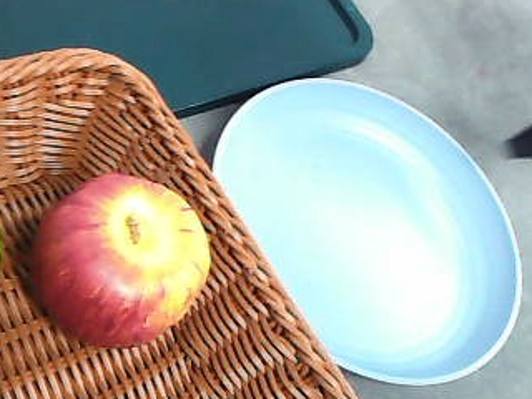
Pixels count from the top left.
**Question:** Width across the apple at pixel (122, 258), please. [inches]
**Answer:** 2.9 inches

